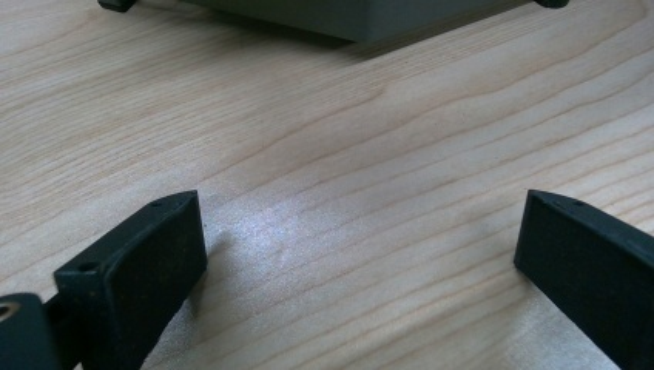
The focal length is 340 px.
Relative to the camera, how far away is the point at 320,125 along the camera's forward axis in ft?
0.479

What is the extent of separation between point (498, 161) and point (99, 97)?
0.586ft

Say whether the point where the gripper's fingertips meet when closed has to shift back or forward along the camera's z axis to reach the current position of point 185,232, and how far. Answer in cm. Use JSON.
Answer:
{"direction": "back", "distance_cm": 2.9}

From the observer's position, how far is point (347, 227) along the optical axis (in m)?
0.128

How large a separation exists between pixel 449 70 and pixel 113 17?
173mm

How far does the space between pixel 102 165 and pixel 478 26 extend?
7.45 inches

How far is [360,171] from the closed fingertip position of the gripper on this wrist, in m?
0.027

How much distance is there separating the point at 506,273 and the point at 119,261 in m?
0.121

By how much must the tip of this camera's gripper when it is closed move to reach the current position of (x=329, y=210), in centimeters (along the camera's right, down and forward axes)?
(-0.9, 0.2, 1.7)

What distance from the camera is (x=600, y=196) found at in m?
0.133

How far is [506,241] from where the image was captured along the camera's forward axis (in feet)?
0.413

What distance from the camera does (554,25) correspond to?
17.1cm

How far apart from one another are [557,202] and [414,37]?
0.381 feet

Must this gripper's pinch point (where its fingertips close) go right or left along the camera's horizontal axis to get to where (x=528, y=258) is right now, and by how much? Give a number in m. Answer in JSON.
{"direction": "right", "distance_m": 0.046}

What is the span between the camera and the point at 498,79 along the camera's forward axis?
15.7 centimetres

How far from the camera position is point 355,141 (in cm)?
14.3

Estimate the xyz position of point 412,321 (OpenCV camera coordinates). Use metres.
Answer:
(0.029, 0.047, 0.114)

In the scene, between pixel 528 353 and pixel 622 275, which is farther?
pixel 528 353

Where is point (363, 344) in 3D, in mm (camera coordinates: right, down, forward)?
(12, 53, 111)

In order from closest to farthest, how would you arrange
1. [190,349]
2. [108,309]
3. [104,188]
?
[108,309] < [190,349] < [104,188]

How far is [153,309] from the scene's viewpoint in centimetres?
7.2

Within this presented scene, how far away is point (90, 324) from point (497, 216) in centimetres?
13.0

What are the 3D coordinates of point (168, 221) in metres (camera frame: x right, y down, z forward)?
(-0.037, 0.008, 0.078)

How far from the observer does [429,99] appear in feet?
0.500

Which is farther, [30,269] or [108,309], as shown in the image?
[30,269]

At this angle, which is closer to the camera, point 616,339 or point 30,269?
point 616,339

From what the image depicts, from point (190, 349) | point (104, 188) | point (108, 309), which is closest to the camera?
point (108, 309)
